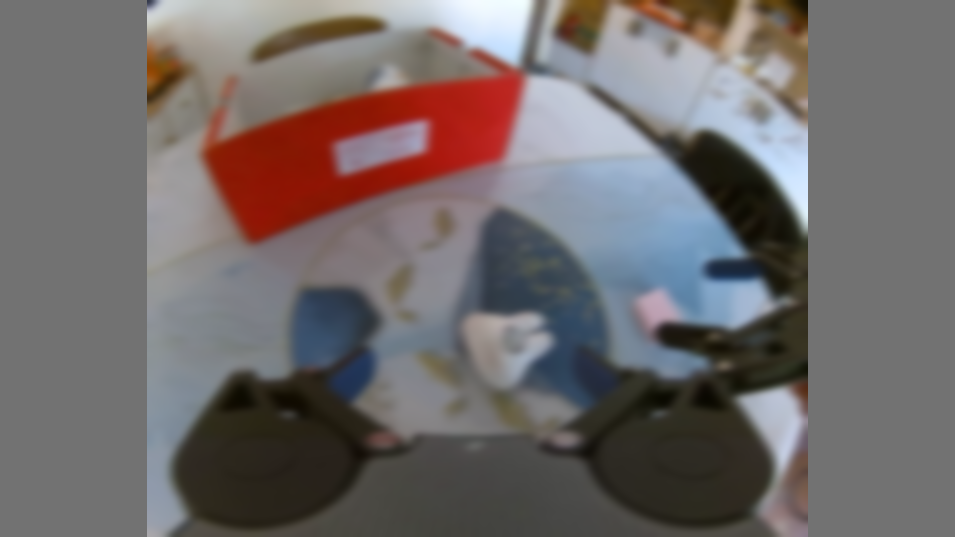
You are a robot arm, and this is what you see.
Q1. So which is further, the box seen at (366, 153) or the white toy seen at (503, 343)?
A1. The box

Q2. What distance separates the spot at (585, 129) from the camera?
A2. ~420 mm

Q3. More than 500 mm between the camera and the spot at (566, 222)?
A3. No

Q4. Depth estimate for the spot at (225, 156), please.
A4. ~154 mm

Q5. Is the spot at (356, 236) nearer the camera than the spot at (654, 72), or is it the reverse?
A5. The spot at (356, 236)

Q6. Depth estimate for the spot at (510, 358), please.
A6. ~186 mm

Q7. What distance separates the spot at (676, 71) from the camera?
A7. ~1371 mm

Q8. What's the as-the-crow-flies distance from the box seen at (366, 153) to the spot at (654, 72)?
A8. ~2286 mm

